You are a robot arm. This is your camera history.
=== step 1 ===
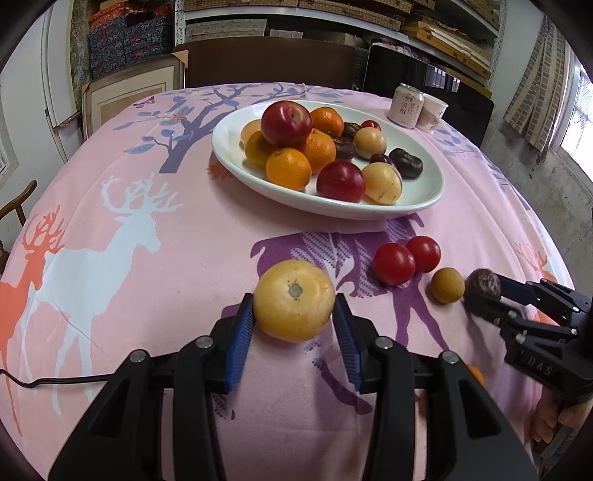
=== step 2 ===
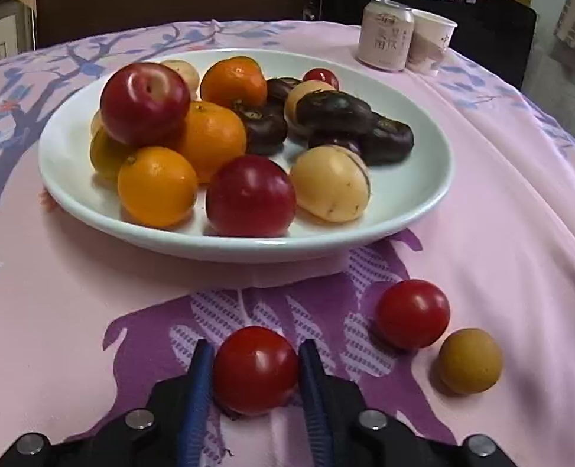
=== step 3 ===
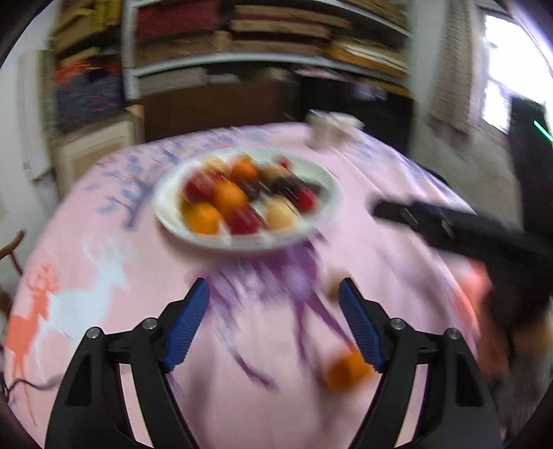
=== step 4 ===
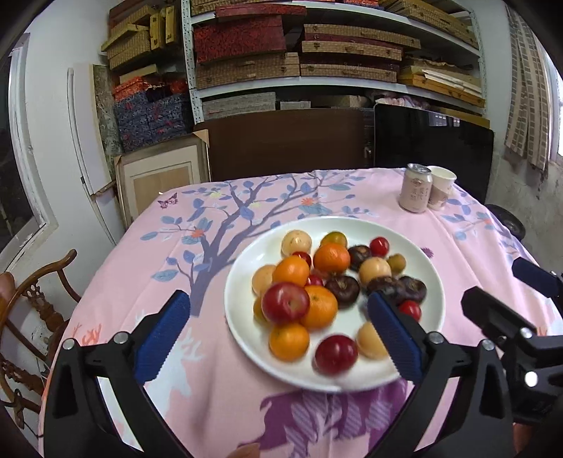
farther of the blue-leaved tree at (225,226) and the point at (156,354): The blue-leaved tree at (225,226).
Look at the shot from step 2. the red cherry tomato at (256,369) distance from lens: 11 centimeters.
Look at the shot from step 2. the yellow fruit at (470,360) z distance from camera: 12 centimeters.
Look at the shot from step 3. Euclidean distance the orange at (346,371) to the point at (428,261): 19 centimeters.
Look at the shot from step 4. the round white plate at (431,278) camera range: 21 centimeters.
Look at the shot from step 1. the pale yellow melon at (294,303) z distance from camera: 10 centimeters.
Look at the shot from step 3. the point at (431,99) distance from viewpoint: 101 centimeters.
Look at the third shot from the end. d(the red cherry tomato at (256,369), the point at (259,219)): 6 centimeters.
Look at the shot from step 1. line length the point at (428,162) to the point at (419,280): 16 centimeters.
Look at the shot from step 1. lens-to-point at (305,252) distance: 16 centimeters.
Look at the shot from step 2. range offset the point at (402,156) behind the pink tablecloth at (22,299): 9 centimeters.
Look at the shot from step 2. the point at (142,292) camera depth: 15 centimeters.
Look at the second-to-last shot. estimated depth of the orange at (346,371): 12 centimeters.
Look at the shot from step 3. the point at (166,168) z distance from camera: 39 centimeters.
